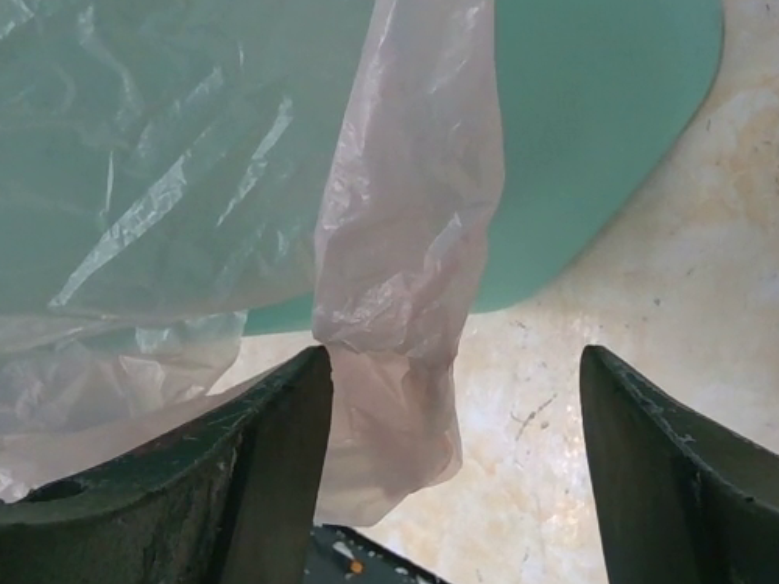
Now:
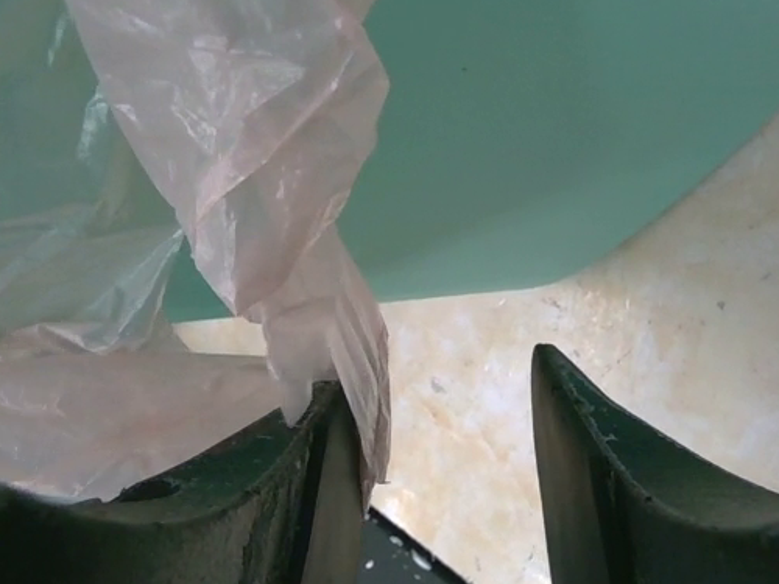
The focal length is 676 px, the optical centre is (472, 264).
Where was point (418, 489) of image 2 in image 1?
[417, 517]
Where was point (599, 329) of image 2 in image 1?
[560, 340]
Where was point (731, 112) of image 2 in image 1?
[642, 144]
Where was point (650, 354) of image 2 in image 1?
hidden
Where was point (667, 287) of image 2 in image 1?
[612, 294]
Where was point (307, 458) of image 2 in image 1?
on the gripper
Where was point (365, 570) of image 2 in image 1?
out of view
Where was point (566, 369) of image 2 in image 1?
on the gripper
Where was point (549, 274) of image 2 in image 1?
[512, 298]
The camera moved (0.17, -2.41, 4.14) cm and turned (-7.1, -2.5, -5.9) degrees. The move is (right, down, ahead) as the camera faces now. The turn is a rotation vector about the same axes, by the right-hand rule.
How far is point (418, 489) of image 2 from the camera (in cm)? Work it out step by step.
Same point in image 1: (417, 517)
Lens distortion: small
With the camera's turn undone = (417, 517) rotated by (7.1, 2.5, 5.9) degrees = (428, 420)
Parallax in y = 420 - 489 = -69 px
Pixels from centre = 420 - 264 = 156 px
Depth = (focal length × move down - pixels from centre × move ahead) / parallax = (676 × (-2.41) - 156 × 4.14) / (-69) = (-1629.16 - 645.84) / (-69) = -2275 / (-69) = 33.0 cm
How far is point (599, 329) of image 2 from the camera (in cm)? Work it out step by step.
Same point in image 1: (560, 340)
Lens distortion: small
With the camera's turn undone = (560, 340) rotated by (7.1, 2.5, 5.9) degrees = (585, 266)
Parallax in y = 266 - 329 = -63 px
Pixels from centre = 266 - 264 = 2 px
Depth = (focal length × move down - pixels from centre × move ahead) / parallax = (676 × (-2.41) - 2 × 4.14) / (-63) = (-1629.16 - 8.28) / (-63) = -1637.44 / (-63) = 26.0 cm
